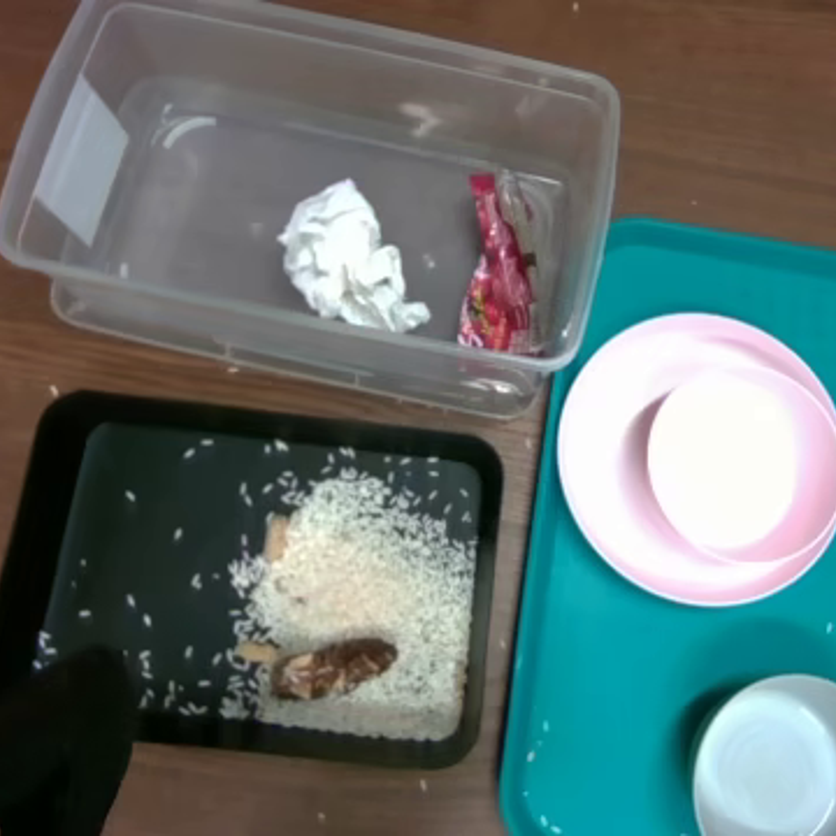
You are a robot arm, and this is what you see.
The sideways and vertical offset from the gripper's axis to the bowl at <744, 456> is 15.7 cm right and 16.0 cm down.
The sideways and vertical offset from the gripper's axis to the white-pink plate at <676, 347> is 11.6 cm right and 10.1 cm down.
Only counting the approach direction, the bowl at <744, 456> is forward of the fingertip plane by 35.1 cm.
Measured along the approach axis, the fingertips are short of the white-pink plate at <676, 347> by 39.0 cm.
